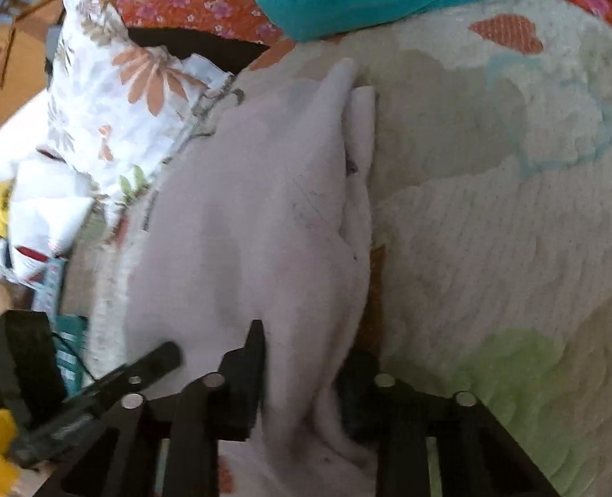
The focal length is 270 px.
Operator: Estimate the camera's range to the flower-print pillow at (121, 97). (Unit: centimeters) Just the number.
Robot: 31.9
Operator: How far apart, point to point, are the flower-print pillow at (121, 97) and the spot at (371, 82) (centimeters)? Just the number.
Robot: 39.7
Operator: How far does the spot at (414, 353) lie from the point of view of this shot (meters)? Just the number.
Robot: 0.103
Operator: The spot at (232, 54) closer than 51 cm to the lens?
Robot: yes
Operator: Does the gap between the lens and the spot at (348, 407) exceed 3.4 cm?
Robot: yes
